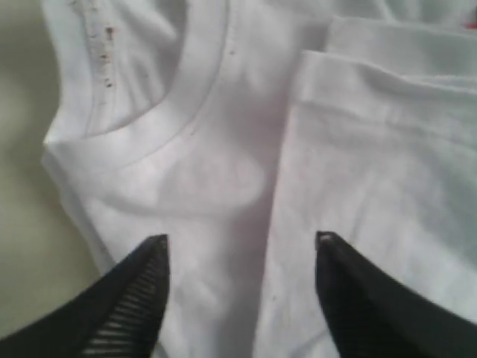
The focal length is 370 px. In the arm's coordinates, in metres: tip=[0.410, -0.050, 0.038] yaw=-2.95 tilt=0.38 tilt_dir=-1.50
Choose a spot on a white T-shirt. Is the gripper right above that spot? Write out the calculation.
White T-shirt: at (162, 142)
Where the gripper would land: (234, 230)
Error right in the image ~ -0.036 m
Error up in the image ~ 0.043 m
Image right, in the arm's axes = (cos(yaw), sin(yaw)) = (cos(-2.95), sin(-2.95)) = (-0.982, -0.190)
Image up, in the arm's axes = (-sin(yaw), cos(yaw)) = (0.190, -0.982)
Move = error right * image right + error up * image up = -0.036 * (-0.982, -0.190) + 0.043 * (0.190, -0.982) = (0.044, -0.035) m
New position = tip + move = (0.410, -0.050) + (0.044, -0.035) = (0.454, -0.085) m
Length of the move = sqrt(0.044**2 + (-0.035)**2) = 0.056 m
Lined up (within 0.02 m)? 0.056 >= 0.02, so no
